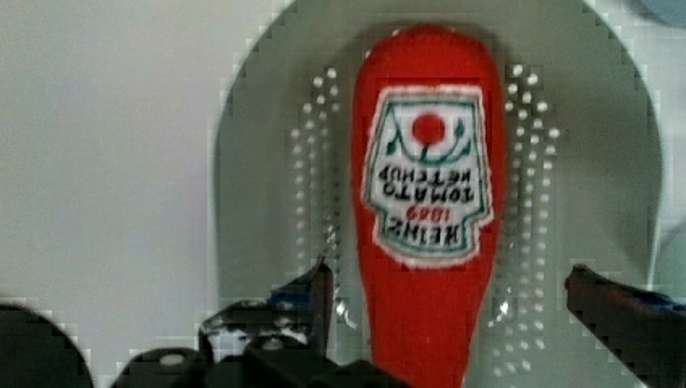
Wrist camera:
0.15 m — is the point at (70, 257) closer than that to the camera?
nope
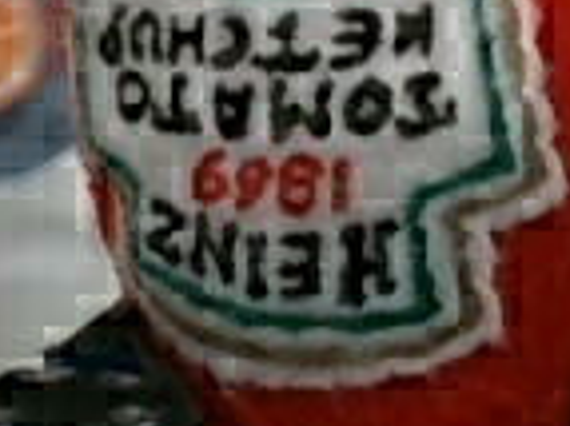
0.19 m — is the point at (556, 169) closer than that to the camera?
yep
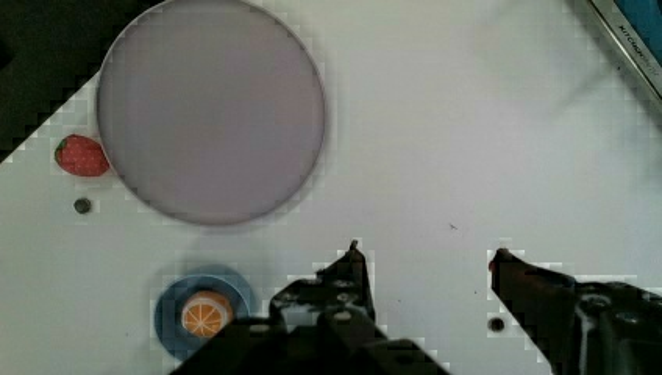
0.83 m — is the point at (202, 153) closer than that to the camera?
yep
